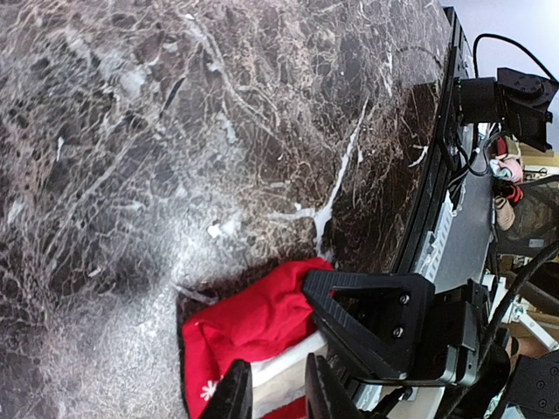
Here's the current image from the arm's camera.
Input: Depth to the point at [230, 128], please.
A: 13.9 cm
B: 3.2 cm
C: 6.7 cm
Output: A
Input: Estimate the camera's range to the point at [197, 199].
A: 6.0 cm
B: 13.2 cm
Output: B
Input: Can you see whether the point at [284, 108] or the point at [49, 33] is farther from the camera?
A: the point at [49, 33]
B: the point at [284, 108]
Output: B
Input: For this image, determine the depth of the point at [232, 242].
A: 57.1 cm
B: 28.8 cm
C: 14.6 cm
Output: C
